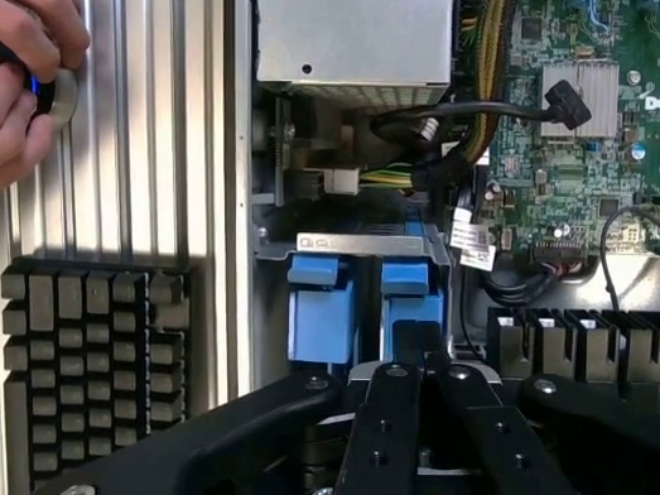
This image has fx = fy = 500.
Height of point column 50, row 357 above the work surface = 0.035 m.
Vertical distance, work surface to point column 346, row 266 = 0.147 m.
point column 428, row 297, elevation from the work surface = 0.157 m.
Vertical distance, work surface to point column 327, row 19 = 0.167 m.
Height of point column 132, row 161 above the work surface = 0.000 m.
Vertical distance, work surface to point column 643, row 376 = 0.091 m.
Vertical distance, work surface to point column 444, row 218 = 0.069 m.
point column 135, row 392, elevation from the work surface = 0.033 m.
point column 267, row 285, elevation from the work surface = 0.159 m.
